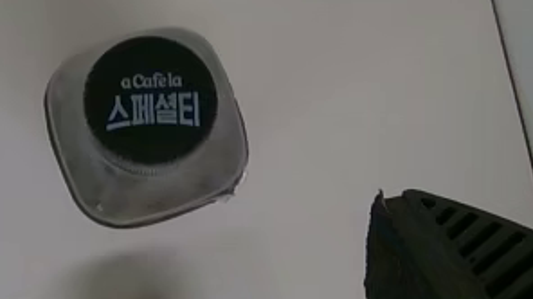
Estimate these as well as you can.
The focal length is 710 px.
Operator: How much is the width of the black cap in centimetres?
Robot: 3.8
Operator: Checking: how far is the black cap from my camera right now in centimetres?
Robot: 20.4
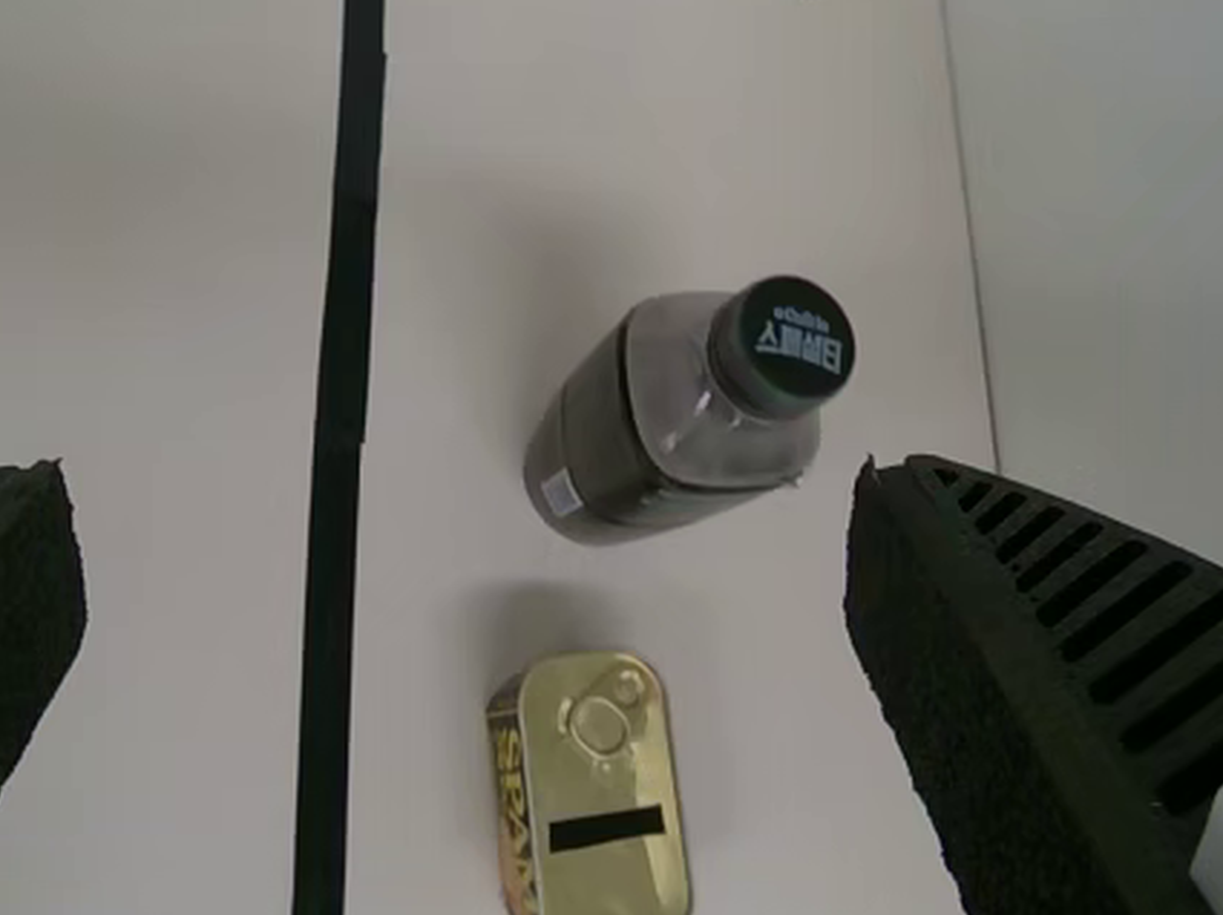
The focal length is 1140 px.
Operator: How much is the width of the bottle in centimetres?
Robot: 7.0
Operator: Checking: how far is the can from my camera right now in centimetres?
Robot: 38.2
